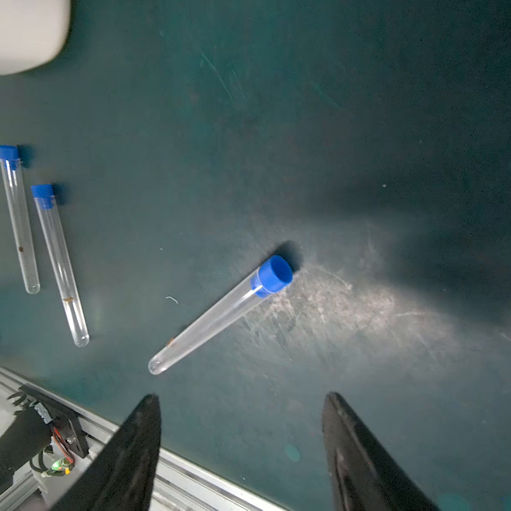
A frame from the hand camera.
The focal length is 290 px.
Measured against the claw, the lone tube at (217, 315) lies left.
The remaining forward travel before the fingers are even with the lone tube at (217, 315) is 9 centimeters.
